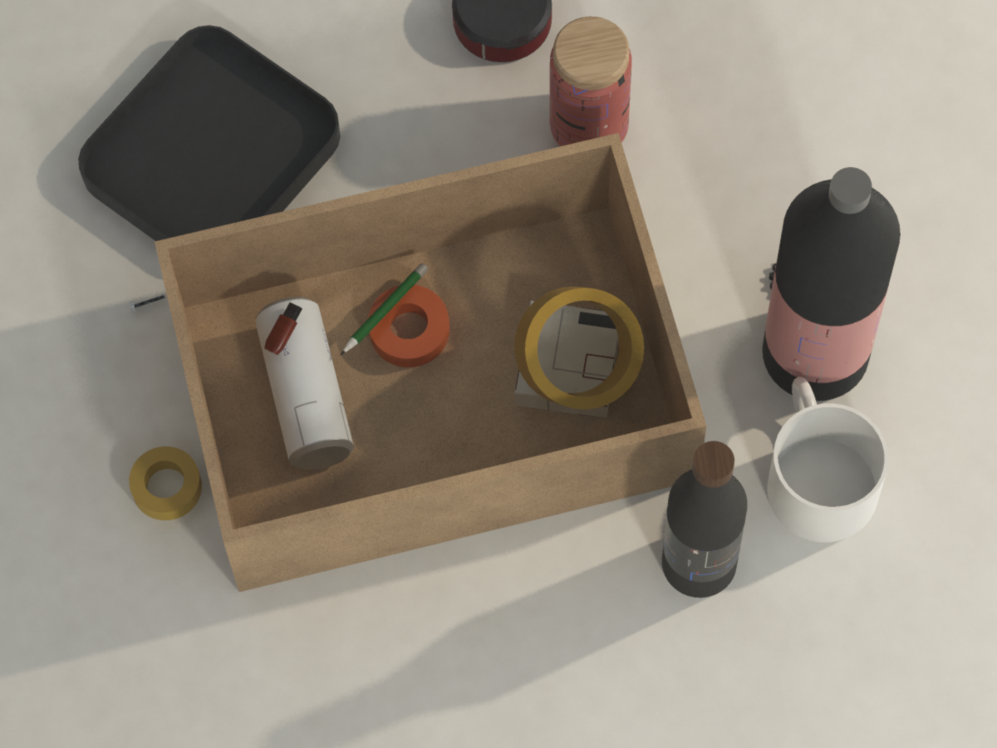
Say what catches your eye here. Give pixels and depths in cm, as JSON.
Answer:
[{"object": "box", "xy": [572, 357], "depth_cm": 241.9}, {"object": "bottle", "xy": [704, 524], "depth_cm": 222.9}]

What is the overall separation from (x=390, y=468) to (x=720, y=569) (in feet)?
0.94

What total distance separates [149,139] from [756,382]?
0.55m

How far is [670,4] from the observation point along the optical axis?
2.58 metres

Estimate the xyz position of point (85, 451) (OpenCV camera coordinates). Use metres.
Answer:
(-0.336, 0.063, 2.427)

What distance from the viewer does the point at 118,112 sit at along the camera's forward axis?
8.278 ft

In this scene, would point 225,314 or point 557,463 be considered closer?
point 557,463

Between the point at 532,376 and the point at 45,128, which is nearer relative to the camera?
the point at 532,376

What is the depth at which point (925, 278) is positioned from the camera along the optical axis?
2473 millimetres

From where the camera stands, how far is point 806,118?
8.304 feet

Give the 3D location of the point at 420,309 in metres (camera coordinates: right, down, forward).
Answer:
(-0.064, -0.053, 2.452)

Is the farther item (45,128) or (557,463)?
(45,128)

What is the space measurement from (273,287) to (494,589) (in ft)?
1.05

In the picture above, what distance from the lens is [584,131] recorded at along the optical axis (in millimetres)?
2469

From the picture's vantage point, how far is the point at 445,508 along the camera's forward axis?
2321 millimetres

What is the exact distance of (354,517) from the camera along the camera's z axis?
2.29m

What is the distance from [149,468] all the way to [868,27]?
2.370ft

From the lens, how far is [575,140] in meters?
2.49
